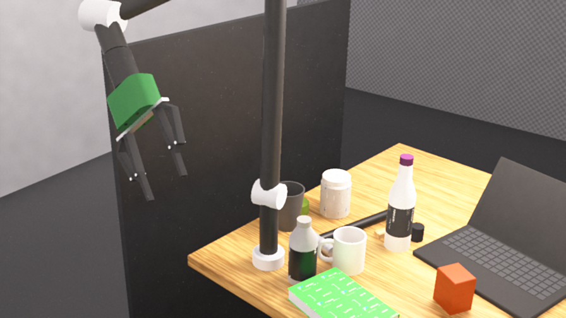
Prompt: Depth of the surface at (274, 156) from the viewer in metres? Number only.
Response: 1.29

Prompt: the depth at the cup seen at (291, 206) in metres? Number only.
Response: 1.50

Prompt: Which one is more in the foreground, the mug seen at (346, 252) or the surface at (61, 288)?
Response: mug seen at (346, 252)

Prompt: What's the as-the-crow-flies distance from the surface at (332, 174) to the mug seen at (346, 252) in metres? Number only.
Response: 0.27

